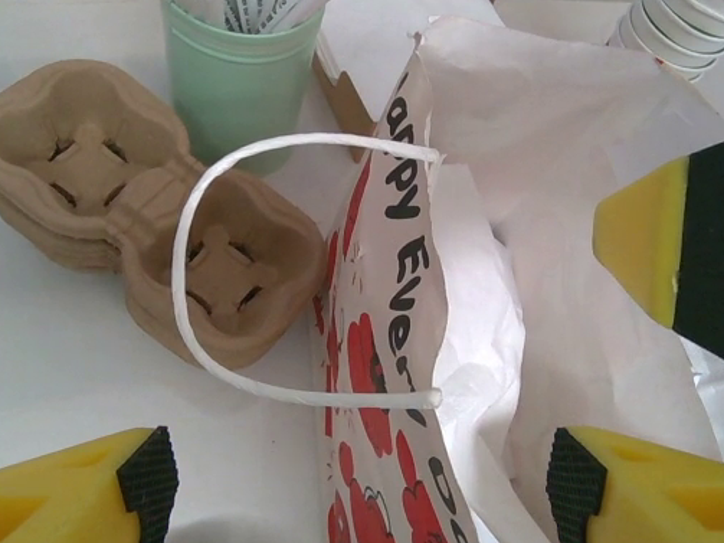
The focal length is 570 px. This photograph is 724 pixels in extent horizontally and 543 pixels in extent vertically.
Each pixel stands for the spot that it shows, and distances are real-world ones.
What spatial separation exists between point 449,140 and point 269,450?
234 mm

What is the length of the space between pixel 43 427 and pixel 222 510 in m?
0.124

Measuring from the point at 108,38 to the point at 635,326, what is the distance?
0.481 m

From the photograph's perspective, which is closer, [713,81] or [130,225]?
[130,225]

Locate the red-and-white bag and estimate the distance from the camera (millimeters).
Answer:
(386, 333), 188 millimeters

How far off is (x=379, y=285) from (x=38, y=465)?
0.135 metres

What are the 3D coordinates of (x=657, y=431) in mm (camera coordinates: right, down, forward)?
(128, 69, 250)

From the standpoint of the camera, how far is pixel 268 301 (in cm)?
34.6

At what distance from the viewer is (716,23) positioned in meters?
0.427

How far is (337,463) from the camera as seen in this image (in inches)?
12.42

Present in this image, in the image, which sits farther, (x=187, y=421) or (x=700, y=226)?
(x=187, y=421)

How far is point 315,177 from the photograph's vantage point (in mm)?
481

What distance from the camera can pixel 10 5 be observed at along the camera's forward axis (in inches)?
18.90

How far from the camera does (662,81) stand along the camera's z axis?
24.2cm

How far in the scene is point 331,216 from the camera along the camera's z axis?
0.468 m

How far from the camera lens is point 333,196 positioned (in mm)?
477

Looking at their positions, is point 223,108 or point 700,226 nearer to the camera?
point 700,226

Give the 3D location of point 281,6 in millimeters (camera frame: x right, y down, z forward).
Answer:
(-49, -162, 336)
